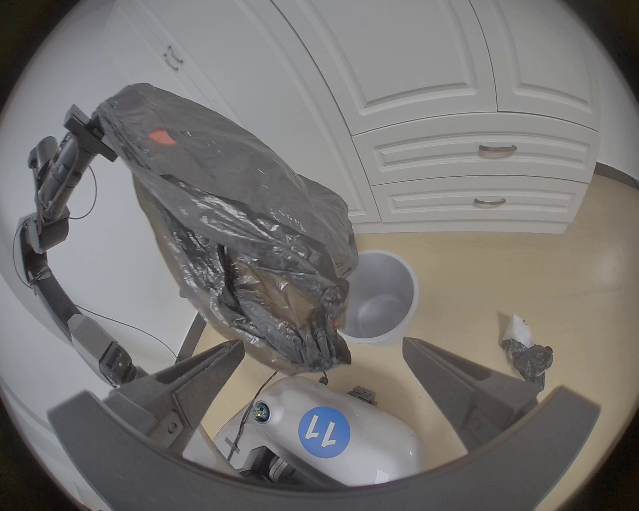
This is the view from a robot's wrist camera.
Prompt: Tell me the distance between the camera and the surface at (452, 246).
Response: about 0.550 m

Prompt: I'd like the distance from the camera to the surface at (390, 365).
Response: about 0.443 m

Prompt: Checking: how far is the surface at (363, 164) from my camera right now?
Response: about 0.498 m

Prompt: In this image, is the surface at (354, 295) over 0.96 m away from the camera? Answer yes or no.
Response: no

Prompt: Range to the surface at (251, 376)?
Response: about 0.619 m

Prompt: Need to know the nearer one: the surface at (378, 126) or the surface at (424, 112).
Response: the surface at (424, 112)

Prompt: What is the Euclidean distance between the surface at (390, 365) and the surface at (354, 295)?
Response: about 0.247 m

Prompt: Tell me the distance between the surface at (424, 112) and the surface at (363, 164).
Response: about 0.235 m

